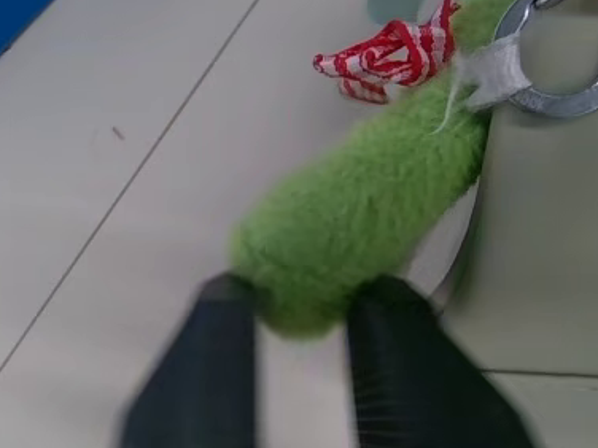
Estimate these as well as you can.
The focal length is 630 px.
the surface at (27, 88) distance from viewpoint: 29.3 cm
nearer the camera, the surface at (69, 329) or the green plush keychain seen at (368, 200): The green plush keychain seen at (368, 200)
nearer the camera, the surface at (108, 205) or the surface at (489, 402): The surface at (489, 402)
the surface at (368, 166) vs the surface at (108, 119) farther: The surface at (108, 119)
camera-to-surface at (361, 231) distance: 8.8 cm
